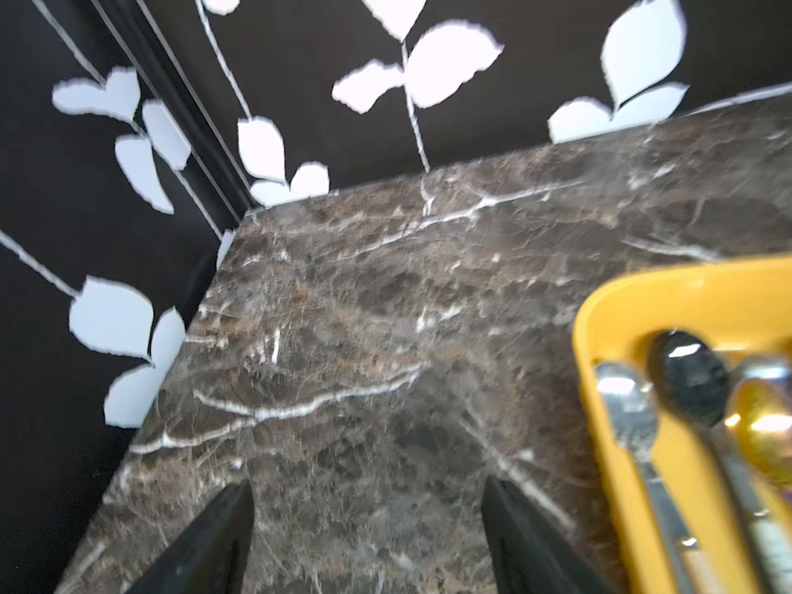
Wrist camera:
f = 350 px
Q1. How far is the box at x=587, y=330 beyond where the jaws currently end, along the gripper axis? Measure in mm. A rough figure will do.
A1. 113mm

Q2. Is the gripper currently to the right of the black spoon at x=689, y=374, so that it must move left?
A2. No

Q3. I'm aiming for the box at x=587, y=330: left or right from here?
A3. Right

